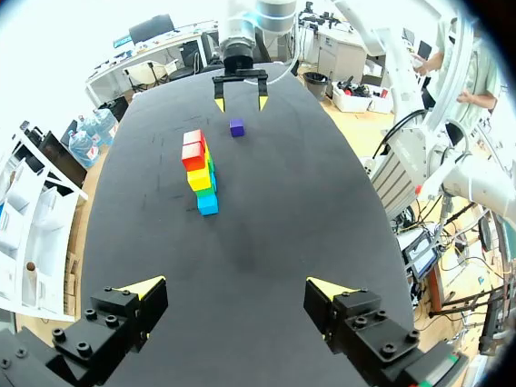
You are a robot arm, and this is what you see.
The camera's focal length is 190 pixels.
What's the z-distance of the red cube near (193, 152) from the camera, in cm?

27.0 cm

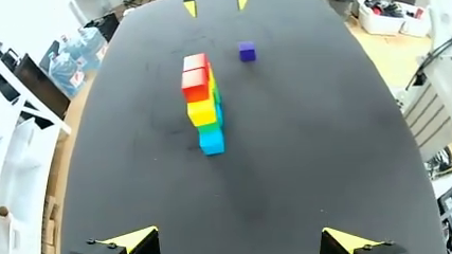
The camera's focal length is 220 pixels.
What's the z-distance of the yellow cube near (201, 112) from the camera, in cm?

27.7 cm

